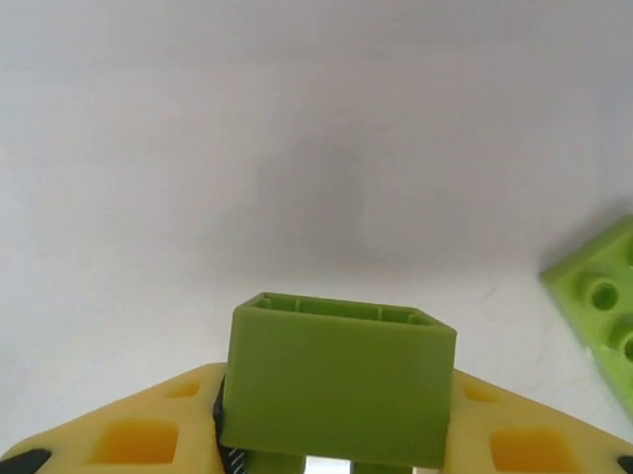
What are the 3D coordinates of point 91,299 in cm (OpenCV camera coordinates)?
(-6.0, 1.6, 14.0)

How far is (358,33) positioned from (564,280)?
0.271ft

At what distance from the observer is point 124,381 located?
0.143 meters

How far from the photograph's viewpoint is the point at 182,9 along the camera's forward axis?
0.132 m

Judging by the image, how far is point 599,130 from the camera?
0.136 metres

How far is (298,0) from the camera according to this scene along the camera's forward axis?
0.432 feet

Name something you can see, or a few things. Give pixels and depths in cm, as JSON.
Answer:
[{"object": "lime green lego brick", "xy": [338, 384], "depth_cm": 7.4}]

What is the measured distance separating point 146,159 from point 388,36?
0.071 meters

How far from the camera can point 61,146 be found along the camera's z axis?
0.444ft

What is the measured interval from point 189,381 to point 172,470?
2.4 centimetres

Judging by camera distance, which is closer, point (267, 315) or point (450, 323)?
point (267, 315)

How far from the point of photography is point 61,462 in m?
0.064

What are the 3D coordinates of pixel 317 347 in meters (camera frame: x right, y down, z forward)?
(0.000, 0.015, 0.074)

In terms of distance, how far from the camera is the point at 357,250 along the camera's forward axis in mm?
139

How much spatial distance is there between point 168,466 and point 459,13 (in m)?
0.123

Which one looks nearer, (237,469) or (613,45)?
(237,469)

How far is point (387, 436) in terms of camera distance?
0.073 meters
